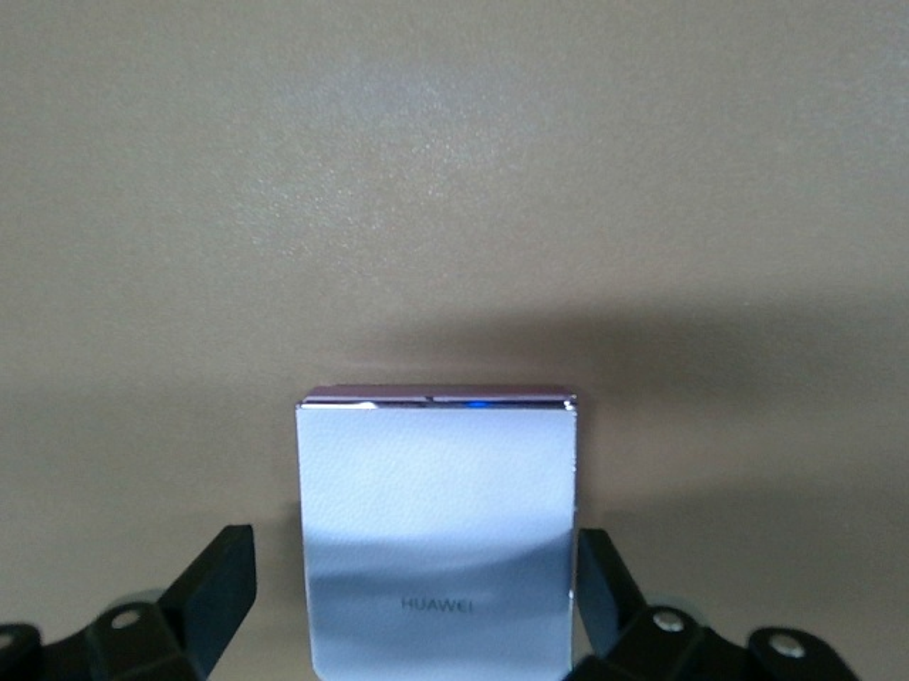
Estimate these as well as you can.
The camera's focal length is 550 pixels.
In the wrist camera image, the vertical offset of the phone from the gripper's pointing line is 12 mm up.
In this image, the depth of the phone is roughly 143 mm.
